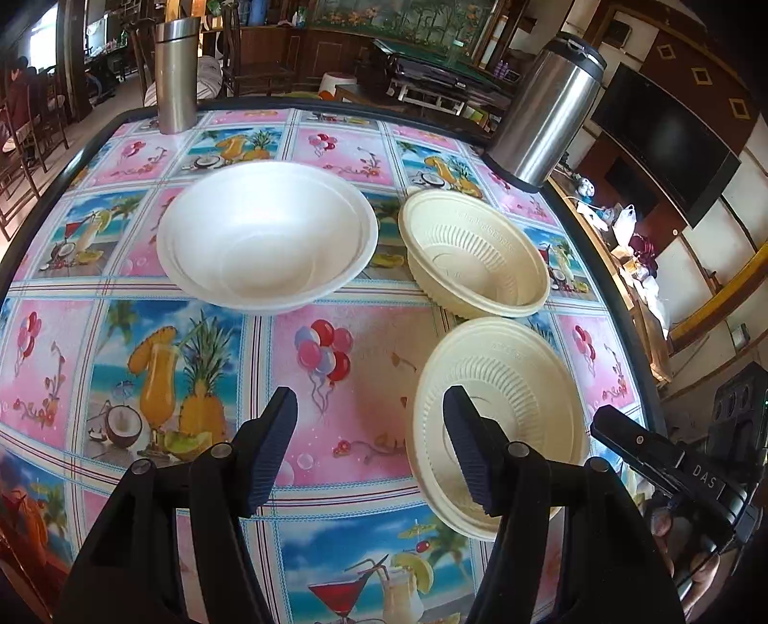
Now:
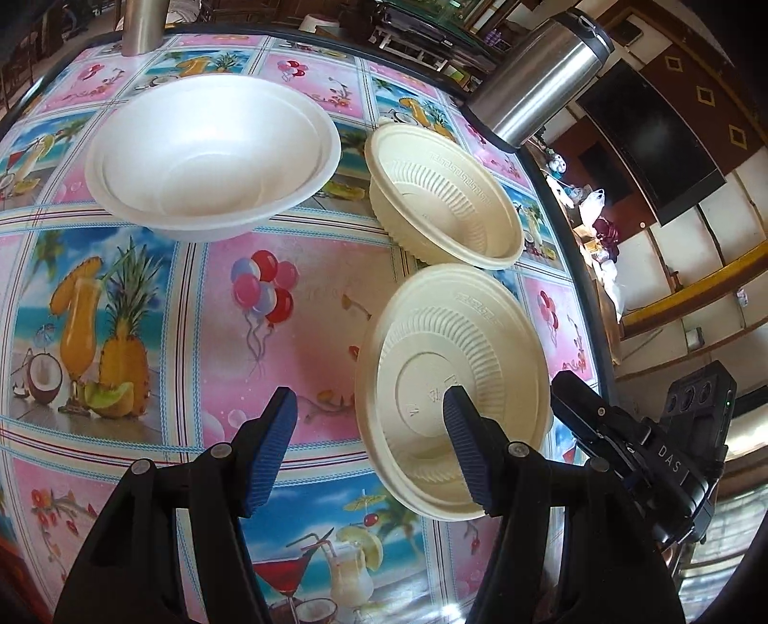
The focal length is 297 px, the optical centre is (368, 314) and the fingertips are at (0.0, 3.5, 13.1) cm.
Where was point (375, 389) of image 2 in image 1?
[422, 431]
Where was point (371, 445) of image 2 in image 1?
[420, 479]
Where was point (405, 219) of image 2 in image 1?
[439, 283]
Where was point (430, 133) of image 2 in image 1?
[456, 194]
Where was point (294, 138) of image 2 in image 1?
[336, 220]
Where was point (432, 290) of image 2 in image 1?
[468, 342]
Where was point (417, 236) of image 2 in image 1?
[452, 297]
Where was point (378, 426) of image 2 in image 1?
[425, 462]
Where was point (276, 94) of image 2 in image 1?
[314, 178]
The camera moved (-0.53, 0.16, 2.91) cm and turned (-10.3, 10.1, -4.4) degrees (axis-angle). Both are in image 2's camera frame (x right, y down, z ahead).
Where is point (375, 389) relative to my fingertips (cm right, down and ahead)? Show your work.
In image 1: (422, 431)
Lens distortion: too large to triangulate
Estimated depth ≈ 12.0 cm
Right of the camera = (x - centre x) × depth / focal length = (375 - 368) × 12.0 / 297 = 0.3 cm
Down from the camera = (y - centre y) × depth / focal length = (389 - 314) × 12.0 / 297 = 3.0 cm
From the fingertips = (right, down, depth) - fingertips = (0.3, 3.0, 12.0) - (0.0, 3.5, 13.1) = (0.3, -0.5, -1.1) cm
Would closing now pinch that exact spot? yes
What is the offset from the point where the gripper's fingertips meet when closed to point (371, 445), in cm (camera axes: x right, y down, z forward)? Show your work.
In image 1: (420, 479)
Lens distortion: too large to triangulate
Estimated depth ≈ 11.2 cm
Right of the camera ≈ 0.1 cm
Down from the camera ≈ 5.3 cm
From the fingertips = (right, down, depth) - fingertips = (0.1, 5.3, 11.2) - (0.0, 3.5, 13.1) = (0.1, 1.8, -1.9) cm
Would closing now pinch that exact spot? maybe
